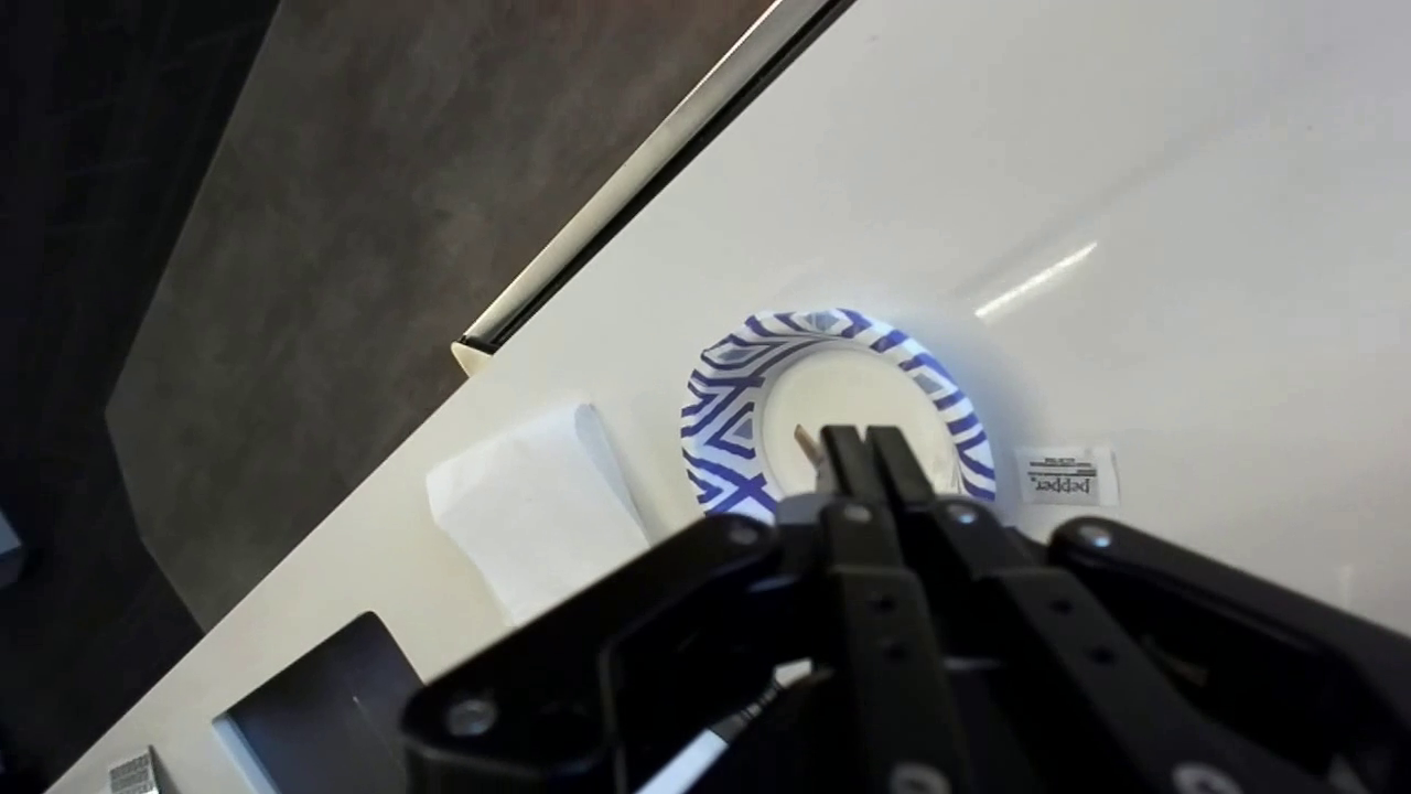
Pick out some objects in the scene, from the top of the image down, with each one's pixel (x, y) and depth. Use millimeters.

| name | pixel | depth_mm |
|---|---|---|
| blue patterned paper bowl | [728, 471] | 406 |
| white paper napkin | [542, 506] | 514 |

